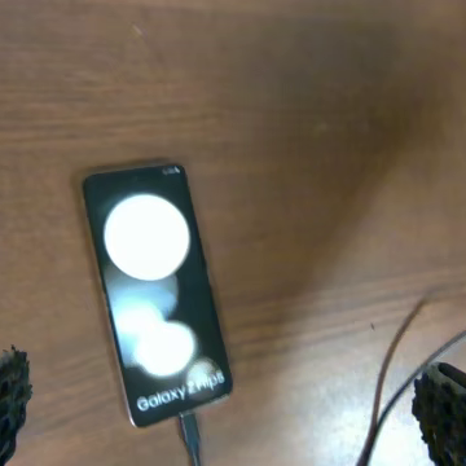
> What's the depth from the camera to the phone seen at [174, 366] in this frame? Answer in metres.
Roughly 0.277 metres from the viewpoint.
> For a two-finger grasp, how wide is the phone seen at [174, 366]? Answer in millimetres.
70 millimetres, roughly.
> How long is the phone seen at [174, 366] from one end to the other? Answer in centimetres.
I'd put the phone seen at [174, 366] at 16.5 centimetres.
